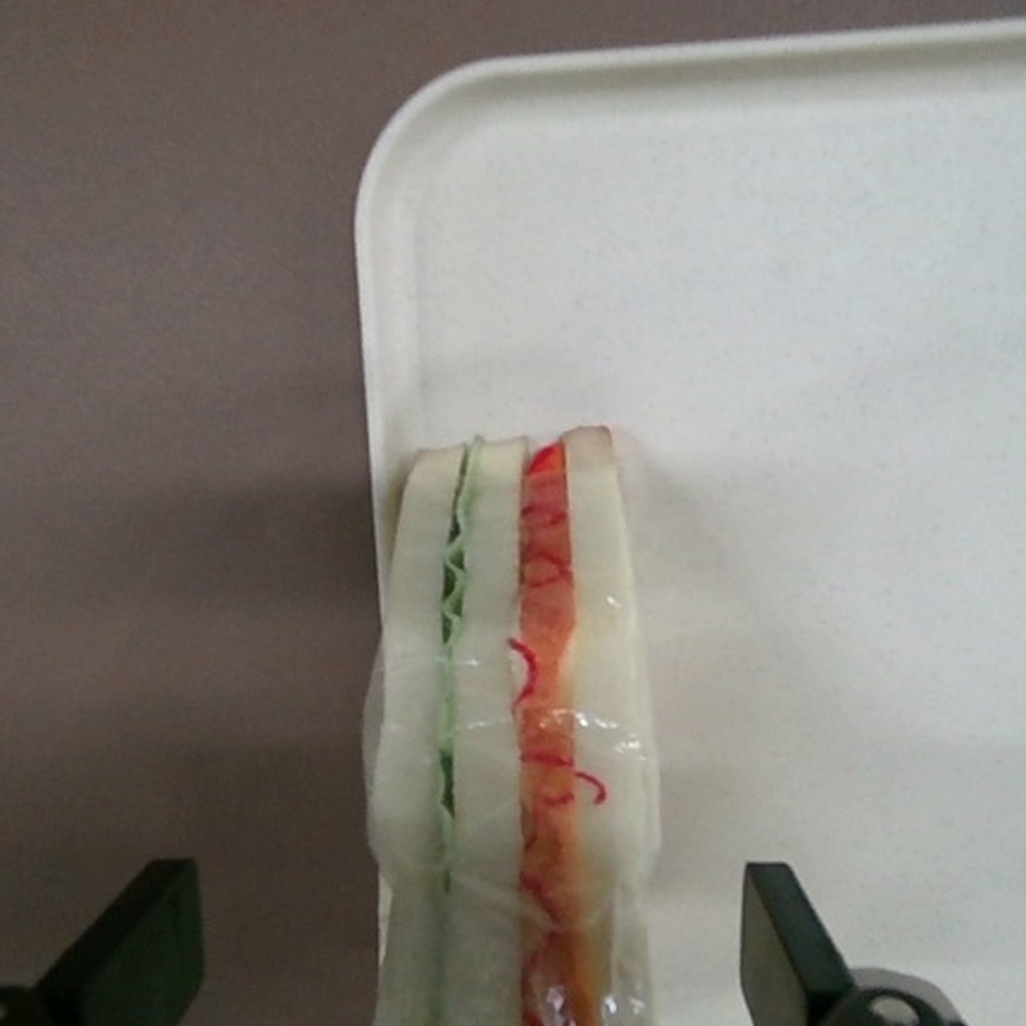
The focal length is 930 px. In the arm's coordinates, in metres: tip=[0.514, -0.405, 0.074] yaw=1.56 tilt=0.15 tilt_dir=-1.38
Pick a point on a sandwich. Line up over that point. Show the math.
Sandwich: pixel (505, 755)
Where the gripper would land: (478, 874)
Gap right in the picture ≈ 0.007 m
Gap up in the picture ≈ 0.027 m
Picture right, in the arm's axes = (cos(yaw), sin(yaw)) = (cos(1.56), sin(1.56)) = (0.011, 1.000)
Picture up, in the arm's axes = (-sin(yaw), cos(yaw)) = (-1.000, 0.011)
Move = gap right × picture right + gap up × picture up = 0.007 × (0.011, 1.000) + 0.027 × (-1.000, 0.011) = (-0.027, 0.007) m
New position = tip + move = (0.514, -0.405) + (-0.027, 0.007) = (0.487, -0.398) m
Distance to move = √((-0.027)² + 0.007²) = 0.028 m
Lined up before the move (within 0.02 m)? 0.028 ≥ 0.02, so no
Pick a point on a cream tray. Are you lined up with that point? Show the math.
Cream tray: pixel (920, 351)
Where the gripper would land: (478, 874)
Gap right in the picture ≈ 0.085 m
Gap up in the picture ≈ 0.092 m
Picture right, in the arm's axes = (cos(yaw), sin(yaw)) = (cos(1.56), sin(1.56)) = (0.011, 1.000)
Picture up, in the arm's axes = (-sin(yaw), cos(yaw)) = (-1.000, 0.011)
Move = gap right × picture right + gap up × picture up = 0.085 × (0.011, 1.000) + 0.092 × (-1.000, 0.011) = (-0.091, 0.086) m
New position = tip + move = (0.514, -0.405) + (-0.091, 0.086) = (0.423, -0.319) m
Distance to move = √((-0.091)² + 0.086²) = 0.125 m
Lined up (within 0.02 m)? 0.125 ≥ 0.02, so no
